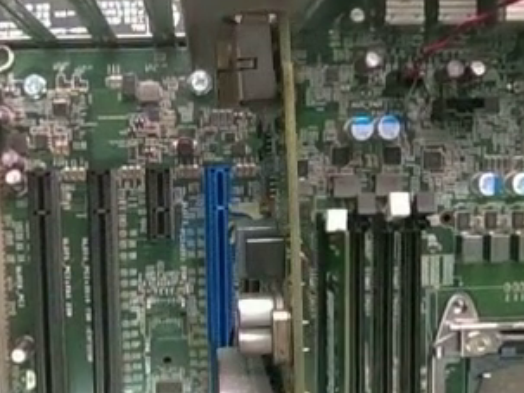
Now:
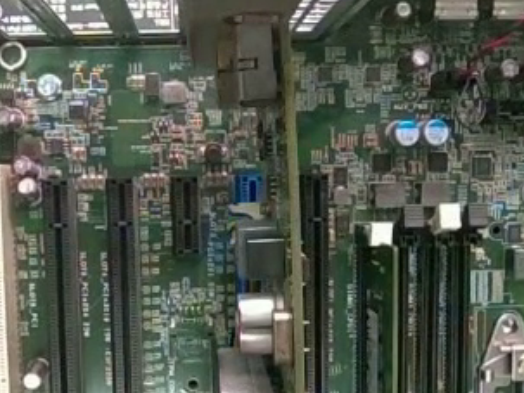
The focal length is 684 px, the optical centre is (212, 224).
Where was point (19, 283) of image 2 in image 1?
[7, 266]
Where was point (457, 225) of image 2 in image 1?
[406, 213]
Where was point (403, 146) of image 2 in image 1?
[359, 140]
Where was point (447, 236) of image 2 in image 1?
[397, 222]
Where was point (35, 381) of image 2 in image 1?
[21, 356]
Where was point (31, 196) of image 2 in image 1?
[18, 186]
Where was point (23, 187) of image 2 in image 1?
[10, 178]
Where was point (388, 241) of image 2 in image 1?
[343, 227]
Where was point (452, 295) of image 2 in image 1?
[405, 277]
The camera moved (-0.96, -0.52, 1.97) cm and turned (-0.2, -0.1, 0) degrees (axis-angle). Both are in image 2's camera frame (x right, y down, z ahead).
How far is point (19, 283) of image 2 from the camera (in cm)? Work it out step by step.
In image 1: (7, 266)
Lens distortion: small
Without the rotation = (7, 266) rotated by (0.2, 0.1, 0) degrees = (8, 264)
Parallax in y = 264 - 283 = -19 px
Pixels from centre = 264 - 224 = 40 px
Depth = (focal length · move down - pixels from centre · move ahead) / parallax = (684 · (-0.52) - 40 · 1.97) / (-19) = (-355.68 - 78.8) / (-19) = -434.48 / (-19) = 22.9 cm
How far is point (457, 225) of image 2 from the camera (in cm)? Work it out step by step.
In image 1: (406, 213)
Lens distortion: small
Without the rotation = (406, 213) rotated by (0.2, 0.1, 0) degrees = (407, 211)
Parallax in x = 407 - 457 = -50 px
Pixels from centre = 407 - 212 = 195 px
Depth = (focal length · move right - pixels from centre · move ahead) / parallax = (684 · (-0.96) - 195 · 1.97) / (-50) = (-656.64 - 384.15) / (-50) = -1040.79 / (-50) = 20.8 cm
